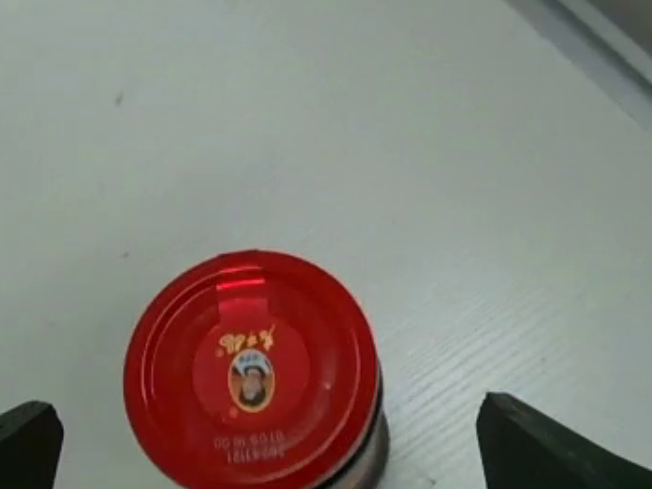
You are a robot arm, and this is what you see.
Which one's further back, the spot at pixel (413, 19) or the spot at pixel (458, 387)?
=> the spot at pixel (413, 19)
distance from camera to the spot at pixel (124, 118)?
=> 15.2 inches
Any idea how far the spot at pixel (8, 396) is from the spot at pixel (124, 118)?
=> 6.0 inches
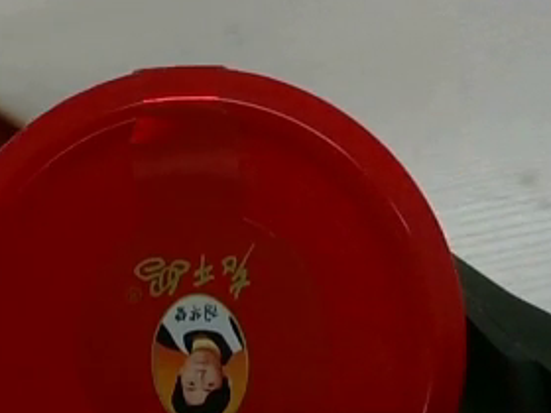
Which one's further back, the spot at pixel (500, 128) or the spot at pixel (288, 331)?
=> the spot at pixel (500, 128)
distance from camera to the spot at pixel (451, 382)?
=> 3.6 inches
Any idea how far the spot at pixel (400, 311) is from the spot at pixel (246, 307)?
=> 0.7 inches
